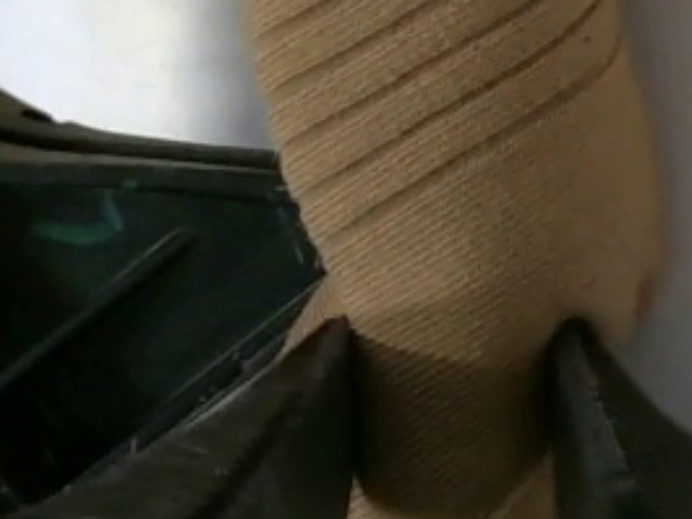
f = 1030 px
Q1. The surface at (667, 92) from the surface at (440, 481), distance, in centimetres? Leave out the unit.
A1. 6.3

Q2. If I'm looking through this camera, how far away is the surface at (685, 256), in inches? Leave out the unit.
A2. 5.5

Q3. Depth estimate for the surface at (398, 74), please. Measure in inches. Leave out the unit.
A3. 5.2

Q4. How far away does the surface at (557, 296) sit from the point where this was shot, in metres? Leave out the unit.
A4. 0.134

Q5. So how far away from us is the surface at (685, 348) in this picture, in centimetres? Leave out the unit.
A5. 14.1

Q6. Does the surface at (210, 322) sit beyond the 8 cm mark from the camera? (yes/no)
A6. yes

